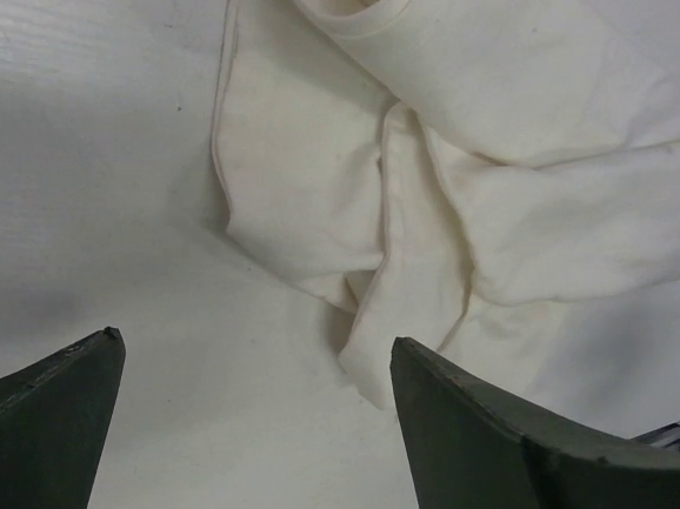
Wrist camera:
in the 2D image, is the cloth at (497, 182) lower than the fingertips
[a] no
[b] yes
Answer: a
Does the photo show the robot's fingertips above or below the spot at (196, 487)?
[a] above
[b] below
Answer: a
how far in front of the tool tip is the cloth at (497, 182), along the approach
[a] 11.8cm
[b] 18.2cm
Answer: a
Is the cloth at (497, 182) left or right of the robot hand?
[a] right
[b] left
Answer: a
